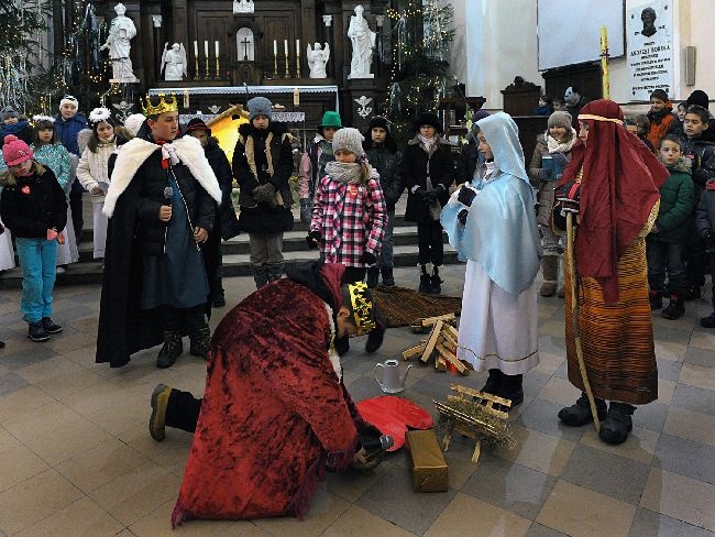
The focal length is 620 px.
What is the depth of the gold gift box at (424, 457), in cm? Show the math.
Edges: (422, 429), (433, 492)
True size ~ 30.1 cm
Size in the image = sqrt((433 - 422)**2 + (492 - 429)**2) = 64 px
Depth = focal length * true size / size in the image = 620 * 30.1 / 64 = 291.6 cm
